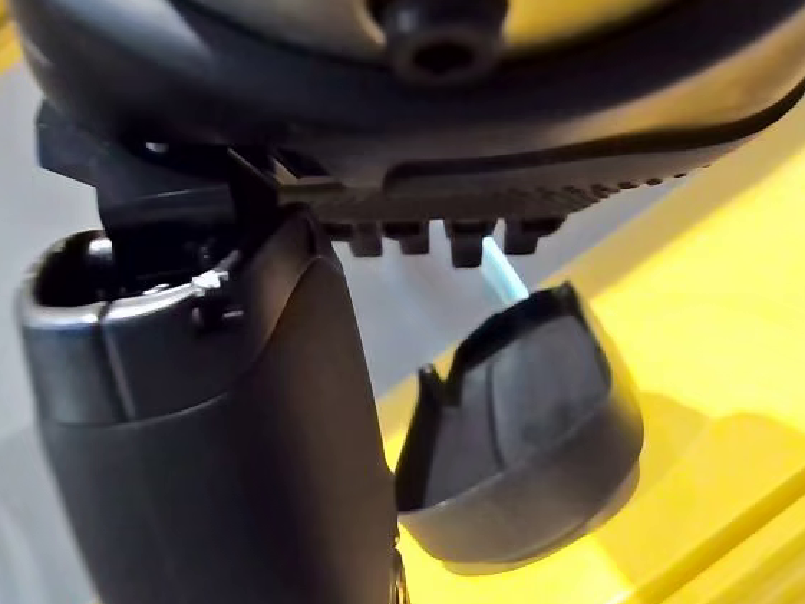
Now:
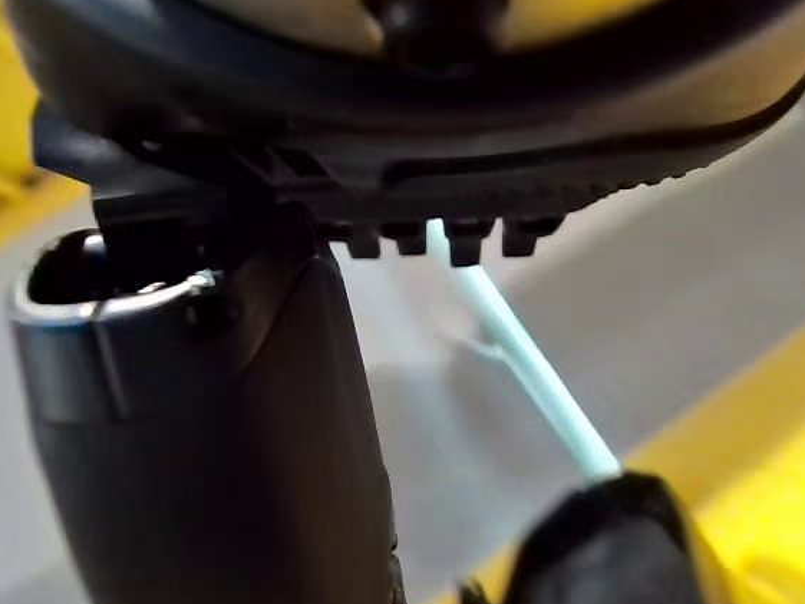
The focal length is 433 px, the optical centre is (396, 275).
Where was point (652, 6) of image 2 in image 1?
on the gripper
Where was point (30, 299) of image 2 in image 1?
on the gripper
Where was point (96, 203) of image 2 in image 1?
on the gripper
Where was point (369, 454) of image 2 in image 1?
on the gripper
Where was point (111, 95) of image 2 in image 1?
on the gripper
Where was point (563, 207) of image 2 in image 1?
on the gripper
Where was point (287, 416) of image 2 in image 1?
on the gripper
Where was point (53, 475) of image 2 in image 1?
on the gripper
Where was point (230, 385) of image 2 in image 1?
on the gripper
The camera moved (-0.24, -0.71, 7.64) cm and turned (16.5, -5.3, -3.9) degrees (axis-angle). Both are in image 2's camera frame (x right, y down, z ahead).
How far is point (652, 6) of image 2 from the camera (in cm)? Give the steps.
Match in image 1: it moves with the camera, so can't triangulate
Depth by eye ≈ 4.0 cm
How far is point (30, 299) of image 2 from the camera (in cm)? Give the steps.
Match in image 1: it moves with the camera, so can't triangulate
Depth by eye ≈ 5.1 cm
